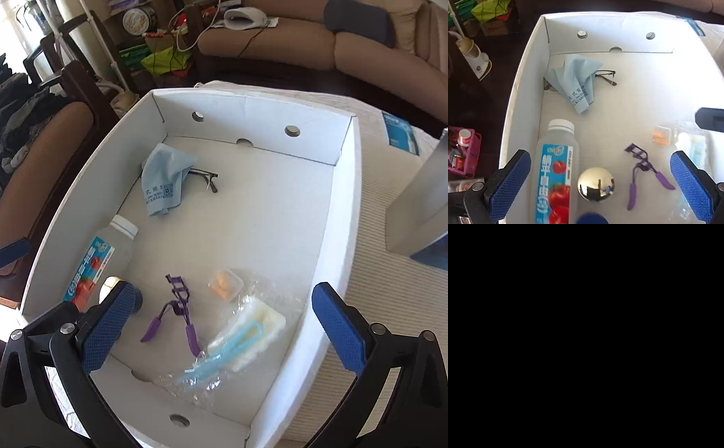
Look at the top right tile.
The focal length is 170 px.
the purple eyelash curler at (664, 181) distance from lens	23 centimetres
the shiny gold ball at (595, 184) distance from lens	20 centimetres
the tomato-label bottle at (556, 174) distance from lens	20 centimetres
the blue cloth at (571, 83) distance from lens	28 centimetres
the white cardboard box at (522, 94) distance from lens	21 centimetres
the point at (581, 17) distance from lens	30 centimetres
